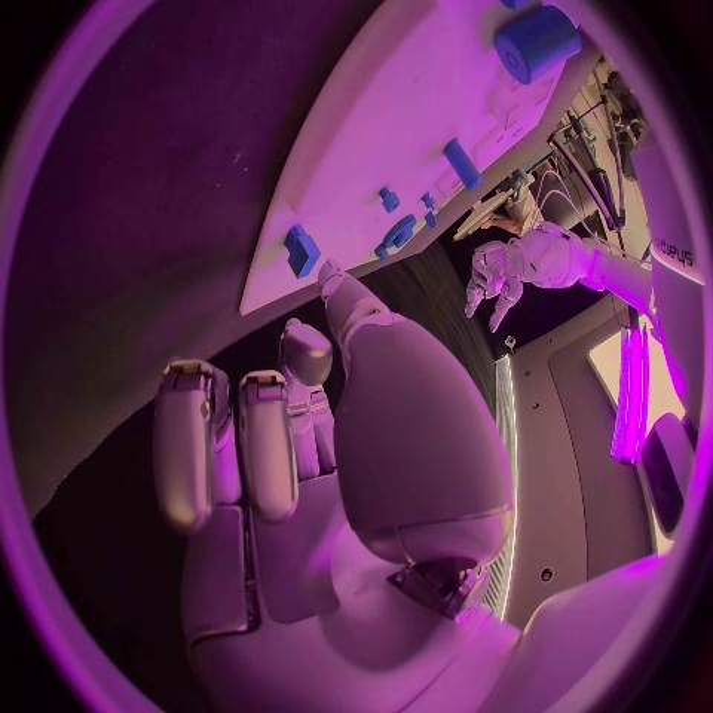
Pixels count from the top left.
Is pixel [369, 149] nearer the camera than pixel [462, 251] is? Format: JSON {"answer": true}
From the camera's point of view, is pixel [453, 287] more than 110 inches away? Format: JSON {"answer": false}
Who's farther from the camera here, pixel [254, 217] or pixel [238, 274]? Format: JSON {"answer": "pixel [238, 274]"}
